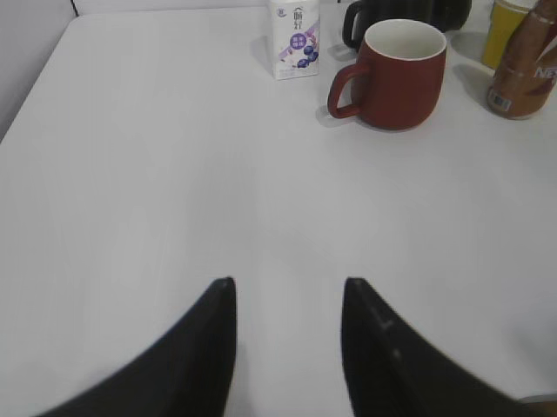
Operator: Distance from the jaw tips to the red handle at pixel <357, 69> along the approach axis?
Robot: ~32.8 cm
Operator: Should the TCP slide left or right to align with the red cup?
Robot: Right
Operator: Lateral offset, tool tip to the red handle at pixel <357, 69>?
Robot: Right by 7.0 cm
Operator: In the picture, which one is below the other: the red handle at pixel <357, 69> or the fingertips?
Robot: The fingertips
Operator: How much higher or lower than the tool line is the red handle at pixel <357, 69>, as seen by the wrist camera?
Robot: Up by 3.9 cm
